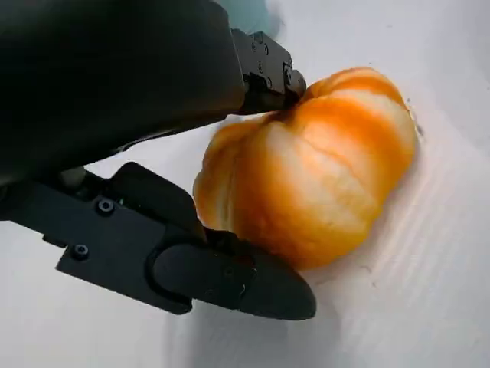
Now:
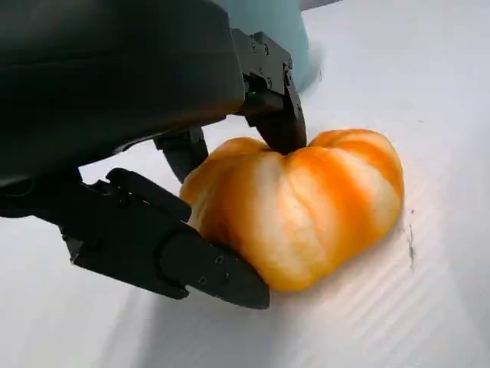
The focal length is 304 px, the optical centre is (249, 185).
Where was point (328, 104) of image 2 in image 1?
[299, 47]
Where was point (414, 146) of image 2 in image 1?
[390, 50]
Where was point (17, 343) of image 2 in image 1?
[84, 356]
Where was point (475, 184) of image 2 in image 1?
[456, 60]
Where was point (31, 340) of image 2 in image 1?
[96, 348]
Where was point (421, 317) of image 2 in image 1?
[445, 184]
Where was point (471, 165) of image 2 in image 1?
[448, 46]
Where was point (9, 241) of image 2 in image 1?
[41, 278]
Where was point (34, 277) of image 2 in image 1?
[77, 298]
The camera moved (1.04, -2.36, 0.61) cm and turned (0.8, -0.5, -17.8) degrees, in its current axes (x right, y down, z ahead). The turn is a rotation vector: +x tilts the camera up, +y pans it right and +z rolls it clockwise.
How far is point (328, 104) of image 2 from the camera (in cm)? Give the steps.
Match in image 1: (299, 47)
Lens distortion: small
Without the rotation = (299, 47) rotated by (-0.8, 0.5, 17.8) degrees = (340, 74)
Disparity in y = 74 - 104 = -30 px
Pixels from centre = 74 - 185 = -111 px
Depth = (focal length * move down - pixels from centre * move ahead) / disparity = (304 * (-2.36) - (-111) * 0.61) / (-30) = (-717.44 - (-67.71)) / (-30) = -649.73 / (-30) = 21.7 cm
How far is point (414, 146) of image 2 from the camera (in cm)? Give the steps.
Match in image 1: (390, 50)
Lens distortion: small
Without the rotation = (390, 50) rotated by (-0.8, 0.5, 17.8) degrees = (426, 104)
Disparity in y = 104 - 146 = -42 px
Pixels from centre = 104 - 185 = -81 px
Depth = (focal length * move down - pixels from centre * move ahead) / disparity = (304 * (-2.36) - (-81) * 0.61) / (-42) = (-717.44 - (-49.41)) / (-42) = -668.03 / (-42) = 15.9 cm
